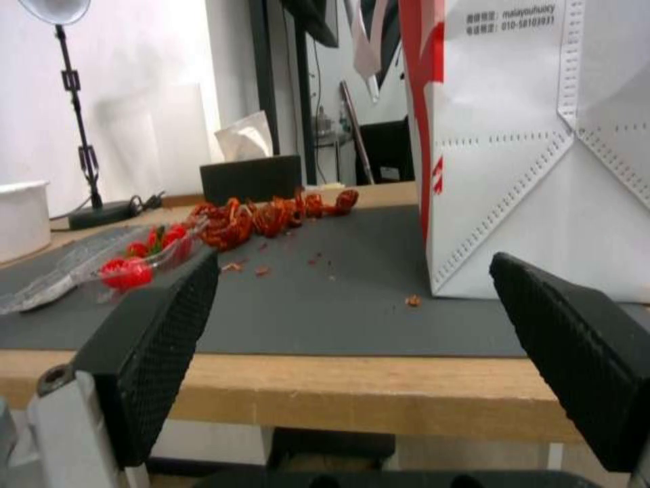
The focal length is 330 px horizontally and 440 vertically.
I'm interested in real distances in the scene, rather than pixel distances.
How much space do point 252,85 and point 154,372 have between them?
3.488 ft

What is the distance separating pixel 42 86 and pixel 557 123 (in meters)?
1.256

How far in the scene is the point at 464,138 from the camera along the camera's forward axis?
0.248 metres

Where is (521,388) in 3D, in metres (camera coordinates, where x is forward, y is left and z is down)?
(0.178, -0.106, 0.058)

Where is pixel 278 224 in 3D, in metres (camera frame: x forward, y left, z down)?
(0.509, 0.074, -0.024)

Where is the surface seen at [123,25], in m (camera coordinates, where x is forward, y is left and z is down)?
(0.870, 0.541, -0.439)

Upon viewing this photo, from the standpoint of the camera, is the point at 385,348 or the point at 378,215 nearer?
the point at 385,348

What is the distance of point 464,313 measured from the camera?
0.251 metres

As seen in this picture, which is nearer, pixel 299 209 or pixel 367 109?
pixel 299 209

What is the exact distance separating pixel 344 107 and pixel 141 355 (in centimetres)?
284.2

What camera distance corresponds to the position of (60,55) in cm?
92.1

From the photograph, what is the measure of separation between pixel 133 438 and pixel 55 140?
1223mm

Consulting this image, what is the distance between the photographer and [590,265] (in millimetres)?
239

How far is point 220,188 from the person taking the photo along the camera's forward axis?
797 millimetres

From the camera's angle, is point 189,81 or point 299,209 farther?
point 189,81

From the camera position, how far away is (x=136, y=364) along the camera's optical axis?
0.237 ft

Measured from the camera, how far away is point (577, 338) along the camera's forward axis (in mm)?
82

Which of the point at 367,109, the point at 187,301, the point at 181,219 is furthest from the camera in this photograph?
the point at 367,109

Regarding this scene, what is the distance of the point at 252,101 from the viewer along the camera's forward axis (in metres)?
1.040

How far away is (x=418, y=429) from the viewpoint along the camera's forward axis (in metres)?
0.188

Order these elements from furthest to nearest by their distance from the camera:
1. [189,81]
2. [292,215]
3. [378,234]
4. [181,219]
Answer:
1. [189,81]
2. [181,219]
3. [292,215]
4. [378,234]

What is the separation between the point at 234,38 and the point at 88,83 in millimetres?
423

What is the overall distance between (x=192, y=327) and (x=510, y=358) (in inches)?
7.32
